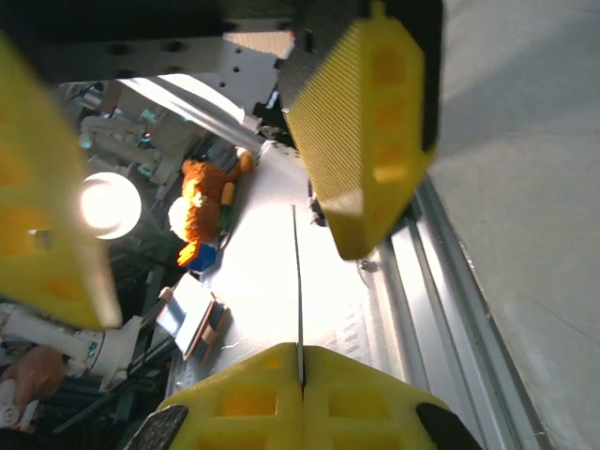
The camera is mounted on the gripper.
The surface at (408,60) lies at roughly 0.091 meters from the camera.
Out of the surface at (128,15) and the surface at (502,397), closest to the camera is the surface at (128,15).
Of the surface at (447,262) and the surface at (52,149), nearest the camera position is the surface at (52,149).
The range from the camera to the surface at (131,37) is 0.104 meters.
Measured from the camera, the surface at (357,158) is 0.096 meters away.
